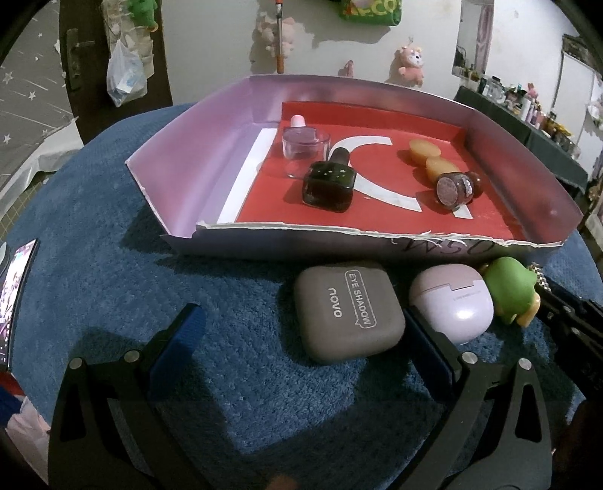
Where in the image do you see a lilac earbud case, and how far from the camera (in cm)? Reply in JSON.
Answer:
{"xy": [452, 305], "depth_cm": 8.6}

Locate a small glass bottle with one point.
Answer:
[454, 187]

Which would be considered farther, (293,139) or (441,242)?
(293,139)

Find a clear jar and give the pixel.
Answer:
[305, 149]

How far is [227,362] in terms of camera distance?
9.6cm

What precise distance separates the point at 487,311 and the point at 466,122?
11.28 inches

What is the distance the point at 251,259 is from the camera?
0.420 ft

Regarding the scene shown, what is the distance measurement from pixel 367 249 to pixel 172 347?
0.095m

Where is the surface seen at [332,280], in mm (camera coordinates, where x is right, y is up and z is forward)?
(16, -18, 107)

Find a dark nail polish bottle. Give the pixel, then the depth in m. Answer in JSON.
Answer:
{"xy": [328, 185], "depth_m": 0.149}

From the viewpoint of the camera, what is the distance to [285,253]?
0.118m

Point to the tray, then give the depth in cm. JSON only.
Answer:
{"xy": [339, 241], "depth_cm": 10.1}

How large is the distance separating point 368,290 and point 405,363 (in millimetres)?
44

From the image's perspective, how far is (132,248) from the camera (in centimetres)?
13.9

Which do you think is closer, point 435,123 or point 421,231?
point 421,231

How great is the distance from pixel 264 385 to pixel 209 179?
0.508 ft

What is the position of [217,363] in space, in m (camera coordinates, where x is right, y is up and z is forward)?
(-0.039, -0.059, 0.095)

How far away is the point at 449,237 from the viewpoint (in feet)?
0.305

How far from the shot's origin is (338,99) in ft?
0.812

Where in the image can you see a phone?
(15, 298)

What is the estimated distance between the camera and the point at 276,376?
9.3cm

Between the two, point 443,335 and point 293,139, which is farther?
point 293,139

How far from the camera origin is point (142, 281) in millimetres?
122
